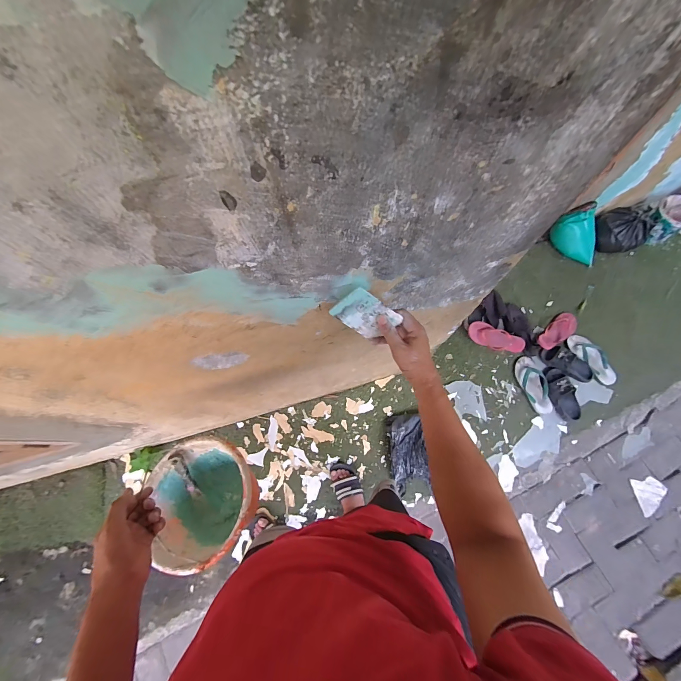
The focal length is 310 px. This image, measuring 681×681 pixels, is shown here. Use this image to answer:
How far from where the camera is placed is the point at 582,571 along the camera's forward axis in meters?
1.214

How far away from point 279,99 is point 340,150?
0.067m

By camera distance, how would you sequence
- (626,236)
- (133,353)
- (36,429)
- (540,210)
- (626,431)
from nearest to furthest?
1. (540,210)
2. (133,353)
3. (36,429)
4. (626,431)
5. (626,236)

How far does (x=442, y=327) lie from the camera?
0.901 meters

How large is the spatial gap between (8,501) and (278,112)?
208.3 cm

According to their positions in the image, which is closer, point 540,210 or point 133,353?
point 540,210

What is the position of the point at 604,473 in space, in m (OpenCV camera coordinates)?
(1.116, 0.562, 1.301)

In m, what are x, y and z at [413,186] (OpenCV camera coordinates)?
(0.080, -0.167, 0.336)

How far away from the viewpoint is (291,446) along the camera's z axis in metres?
1.356

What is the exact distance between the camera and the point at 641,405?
4.527 feet

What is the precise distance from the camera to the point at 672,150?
1.368 meters

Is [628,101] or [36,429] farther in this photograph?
[36,429]

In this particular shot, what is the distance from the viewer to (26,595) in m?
1.337

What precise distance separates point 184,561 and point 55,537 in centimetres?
130.0

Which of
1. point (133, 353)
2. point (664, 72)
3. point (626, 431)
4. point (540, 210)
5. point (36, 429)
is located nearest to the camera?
point (664, 72)

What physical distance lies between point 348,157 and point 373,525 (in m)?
0.544

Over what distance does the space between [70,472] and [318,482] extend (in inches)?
43.86

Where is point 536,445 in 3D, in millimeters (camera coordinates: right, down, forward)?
(839, 448, 1316)

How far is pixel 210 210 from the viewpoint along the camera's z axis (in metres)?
0.293

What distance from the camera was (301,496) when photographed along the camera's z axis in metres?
1.315

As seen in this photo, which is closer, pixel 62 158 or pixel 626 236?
pixel 62 158

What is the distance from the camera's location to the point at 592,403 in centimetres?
135.5

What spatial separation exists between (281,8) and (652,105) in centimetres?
39.7
